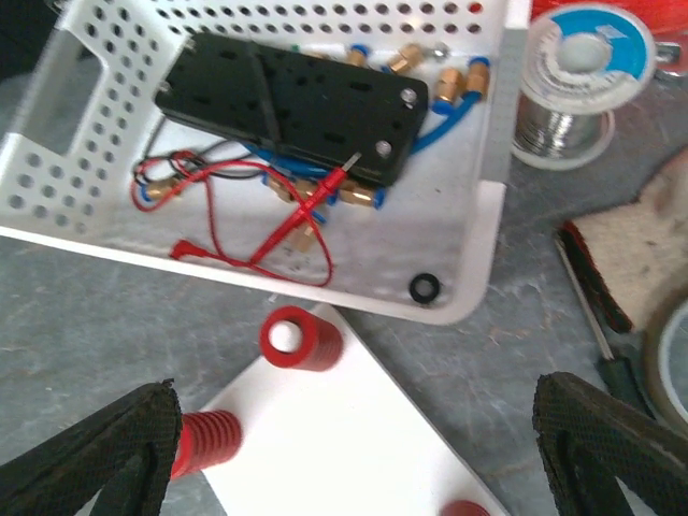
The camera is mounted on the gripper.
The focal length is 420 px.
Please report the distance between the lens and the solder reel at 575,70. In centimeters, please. approximately 20.6 centimeters
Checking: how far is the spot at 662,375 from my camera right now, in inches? approximately 7.7 inches
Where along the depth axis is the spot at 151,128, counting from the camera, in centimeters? approximately 34.0 centimeters
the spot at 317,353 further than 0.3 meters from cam no
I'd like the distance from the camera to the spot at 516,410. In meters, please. approximately 0.224 meters
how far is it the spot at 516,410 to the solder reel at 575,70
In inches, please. approximately 7.0 inches
